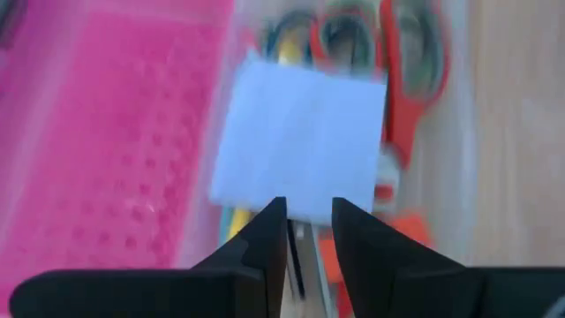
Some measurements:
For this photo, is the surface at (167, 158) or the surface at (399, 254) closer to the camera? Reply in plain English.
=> Depth-wise, of the surface at (167, 158) and the surface at (399, 254), the nearer is the surface at (399, 254).
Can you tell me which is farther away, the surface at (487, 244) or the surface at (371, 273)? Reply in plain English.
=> Of the surface at (487, 244) and the surface at (371, 273), the camera is farther from the surface at (487, 244).
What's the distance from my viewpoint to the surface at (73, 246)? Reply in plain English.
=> The surface at (73, 246) has a depth from the camera of 17.4 cm.
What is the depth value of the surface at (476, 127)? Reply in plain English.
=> The camera's distance to the surface at (476, 127) comes out to 16.8 cm.
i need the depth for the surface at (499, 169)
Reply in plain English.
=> Measured from the camera, the surface at (499, 169) is 16.0 cm away.
